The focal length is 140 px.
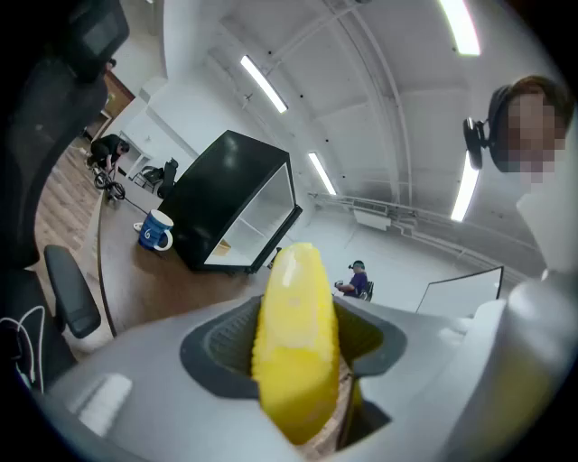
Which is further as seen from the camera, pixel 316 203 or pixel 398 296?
pixel 316 203

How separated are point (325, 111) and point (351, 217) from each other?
3109mm

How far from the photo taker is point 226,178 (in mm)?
429

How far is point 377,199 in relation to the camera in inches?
123.47

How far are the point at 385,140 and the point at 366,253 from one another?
8.812 feet

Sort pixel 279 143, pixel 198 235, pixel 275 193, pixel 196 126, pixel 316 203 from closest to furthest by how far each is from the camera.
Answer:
pixel 198 235, pixel 275 193, pixel 196 126, pixel 279 143, pixel 316 203

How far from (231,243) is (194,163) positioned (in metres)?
0.479

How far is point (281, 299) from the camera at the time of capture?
96 mm

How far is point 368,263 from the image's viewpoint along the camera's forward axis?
3.158 m

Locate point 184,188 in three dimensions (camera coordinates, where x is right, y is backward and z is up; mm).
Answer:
(-419, -446, 163)

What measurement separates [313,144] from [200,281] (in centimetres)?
350.6

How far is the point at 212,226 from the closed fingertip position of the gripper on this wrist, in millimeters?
382

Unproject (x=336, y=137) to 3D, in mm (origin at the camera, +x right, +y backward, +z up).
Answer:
(952, -2464, 1930)

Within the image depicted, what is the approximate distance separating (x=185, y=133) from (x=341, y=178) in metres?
3.898

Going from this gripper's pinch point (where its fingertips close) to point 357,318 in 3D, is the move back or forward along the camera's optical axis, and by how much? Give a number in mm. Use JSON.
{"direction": "back", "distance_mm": 38}

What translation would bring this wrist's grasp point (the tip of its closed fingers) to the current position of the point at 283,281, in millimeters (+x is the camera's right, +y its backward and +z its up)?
(-14, 6, 12)

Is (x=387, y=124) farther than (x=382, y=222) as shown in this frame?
No

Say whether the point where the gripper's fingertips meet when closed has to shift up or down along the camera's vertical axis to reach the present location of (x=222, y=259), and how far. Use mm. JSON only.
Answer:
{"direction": "down", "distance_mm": 70}

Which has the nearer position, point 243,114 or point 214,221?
point 214,221

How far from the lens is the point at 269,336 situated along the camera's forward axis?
3.14 inches

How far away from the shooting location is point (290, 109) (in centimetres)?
236.9

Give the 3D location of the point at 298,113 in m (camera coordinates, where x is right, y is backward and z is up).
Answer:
(0.159, -2.379, 2.478)

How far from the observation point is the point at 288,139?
3200 millimetres

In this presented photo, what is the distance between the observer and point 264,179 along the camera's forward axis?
0.413 metres

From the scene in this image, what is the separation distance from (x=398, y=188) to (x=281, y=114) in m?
3.066

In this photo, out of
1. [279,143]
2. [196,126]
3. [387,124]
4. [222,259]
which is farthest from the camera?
[279,143]

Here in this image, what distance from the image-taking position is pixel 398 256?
9.308ft
